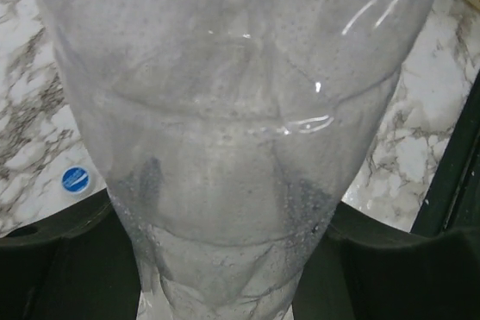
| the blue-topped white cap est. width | 2.8 cm |
